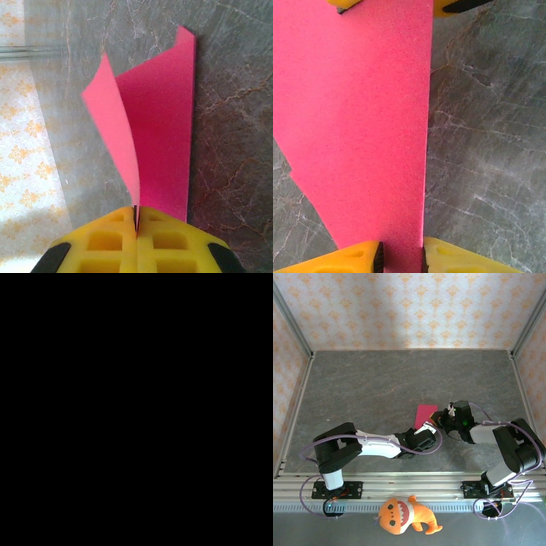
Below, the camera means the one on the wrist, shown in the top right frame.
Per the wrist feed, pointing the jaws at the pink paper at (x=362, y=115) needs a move up.
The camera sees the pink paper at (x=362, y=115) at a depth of 107 mm.
